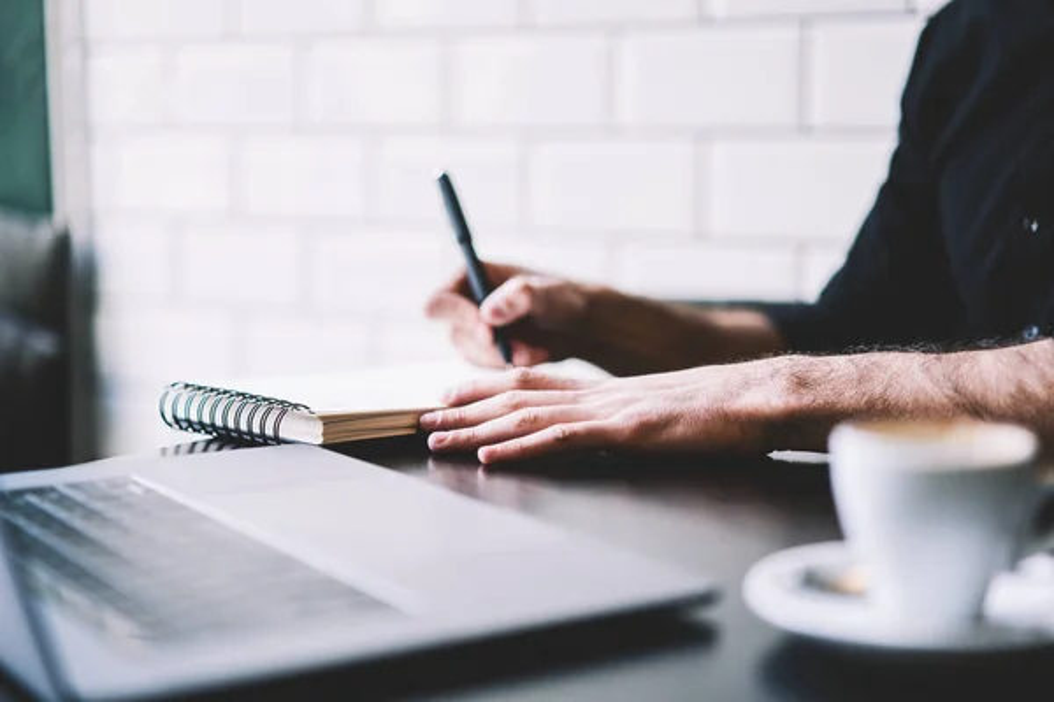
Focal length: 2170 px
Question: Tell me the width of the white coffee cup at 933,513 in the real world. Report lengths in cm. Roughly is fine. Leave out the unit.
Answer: 8

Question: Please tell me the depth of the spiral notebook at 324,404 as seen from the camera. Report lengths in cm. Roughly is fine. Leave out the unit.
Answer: 112

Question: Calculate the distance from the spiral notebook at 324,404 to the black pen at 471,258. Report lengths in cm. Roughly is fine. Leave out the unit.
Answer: 22

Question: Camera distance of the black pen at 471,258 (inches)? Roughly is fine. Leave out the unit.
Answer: 51

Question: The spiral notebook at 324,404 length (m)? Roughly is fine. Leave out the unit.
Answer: 0.23

